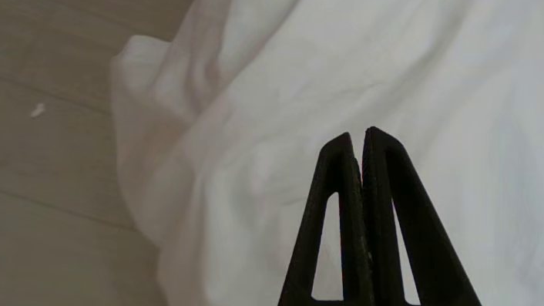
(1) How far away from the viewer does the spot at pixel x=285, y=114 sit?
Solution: around 308 mm
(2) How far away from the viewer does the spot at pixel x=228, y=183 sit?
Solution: around 303 mm
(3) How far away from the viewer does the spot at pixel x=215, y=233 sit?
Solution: around 306 mm
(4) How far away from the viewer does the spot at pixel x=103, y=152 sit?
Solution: around 929 mm
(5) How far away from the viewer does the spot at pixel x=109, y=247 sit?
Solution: around 864 mm
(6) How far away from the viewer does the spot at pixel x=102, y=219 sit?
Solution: around 881 mm
